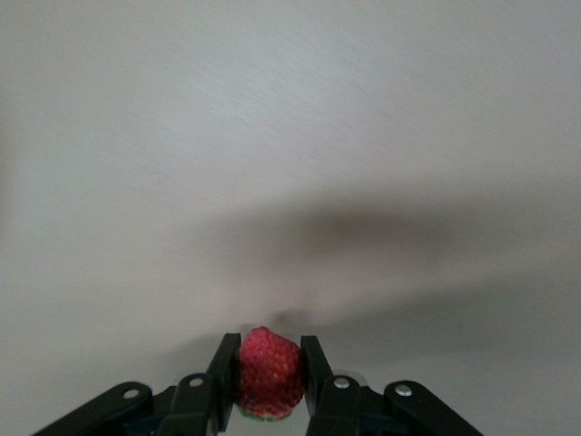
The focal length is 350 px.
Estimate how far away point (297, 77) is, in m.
0.15
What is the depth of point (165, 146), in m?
0.16
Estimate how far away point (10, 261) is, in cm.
17.9
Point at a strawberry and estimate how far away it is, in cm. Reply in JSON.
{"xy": [270, 390], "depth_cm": 12.9}
